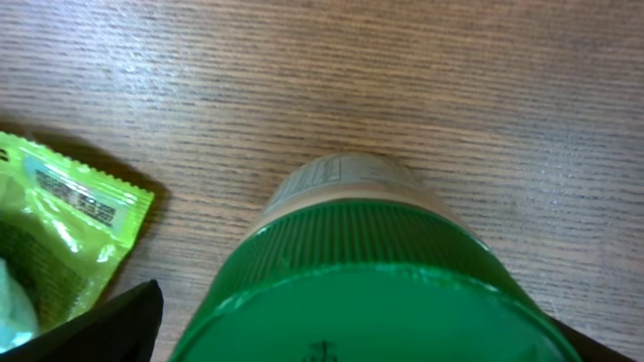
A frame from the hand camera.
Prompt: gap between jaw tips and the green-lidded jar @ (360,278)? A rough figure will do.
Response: roughly 6 cm

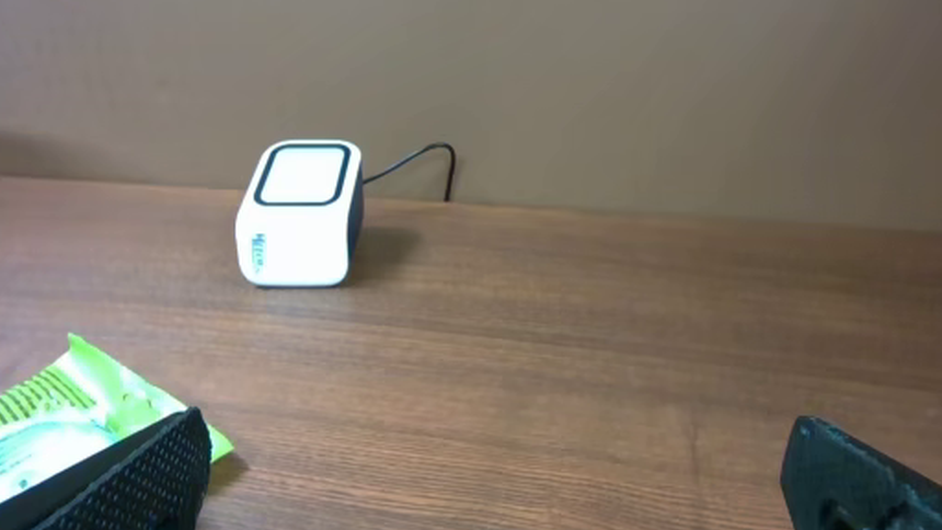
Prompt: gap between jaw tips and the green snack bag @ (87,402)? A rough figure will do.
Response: roughly 34 cm

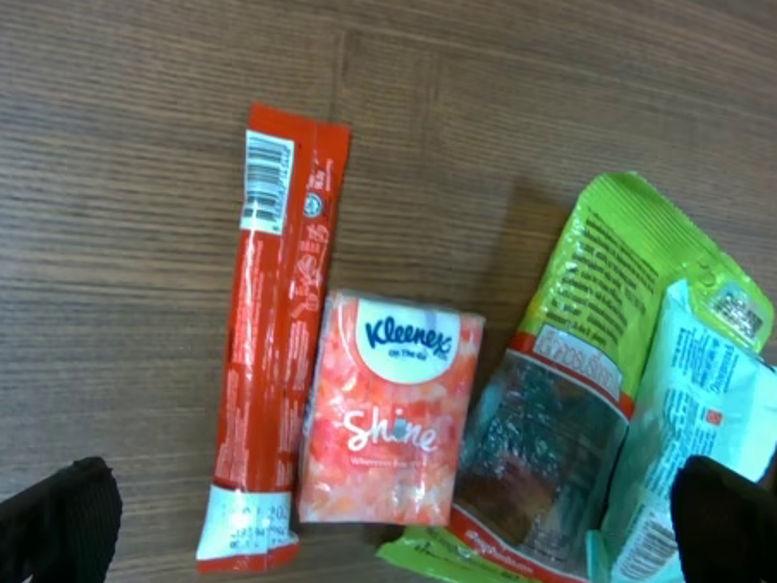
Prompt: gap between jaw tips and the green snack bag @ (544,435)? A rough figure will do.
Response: roughly 13 cm

